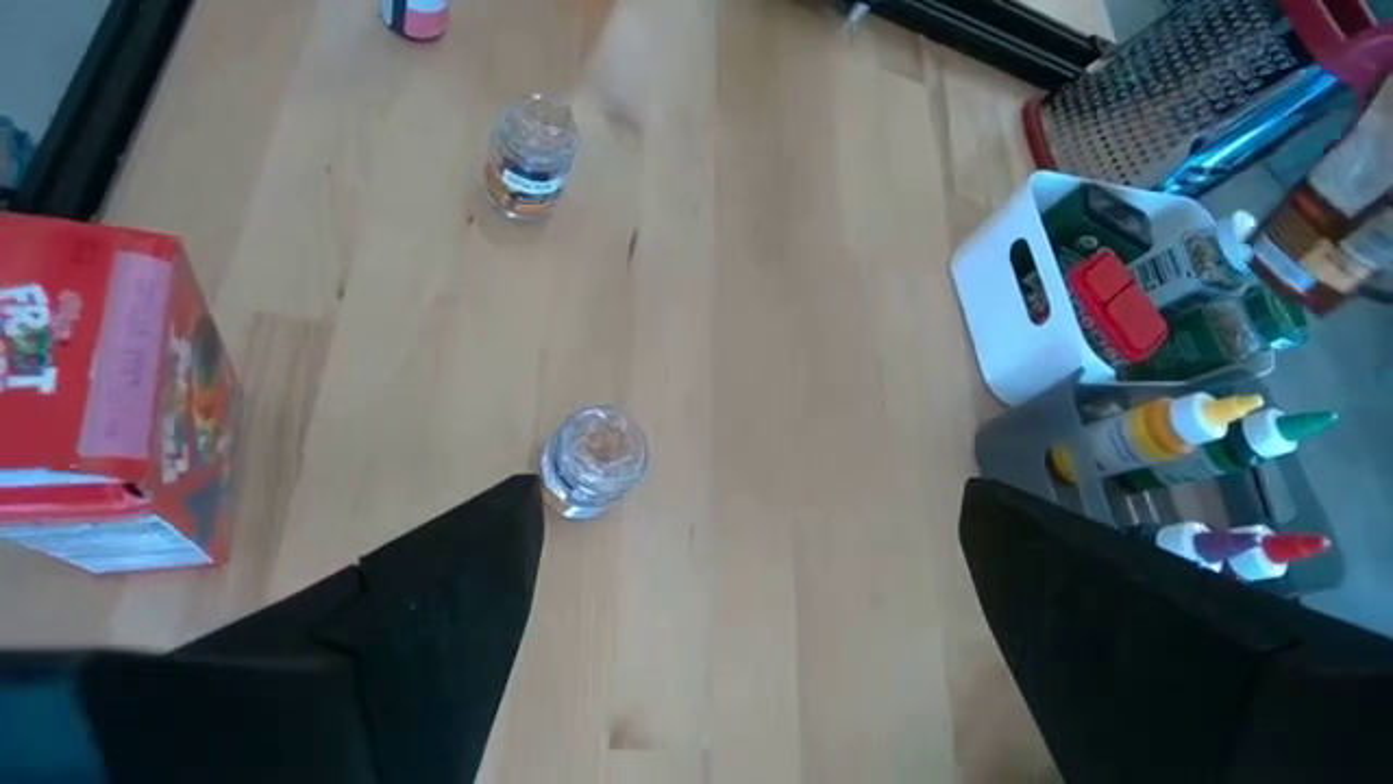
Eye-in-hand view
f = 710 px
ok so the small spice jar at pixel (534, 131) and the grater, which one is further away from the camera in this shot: The grater.
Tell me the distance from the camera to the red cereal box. 171 mm.
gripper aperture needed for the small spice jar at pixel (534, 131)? 36 mm.
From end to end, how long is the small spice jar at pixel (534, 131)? 62 mm.
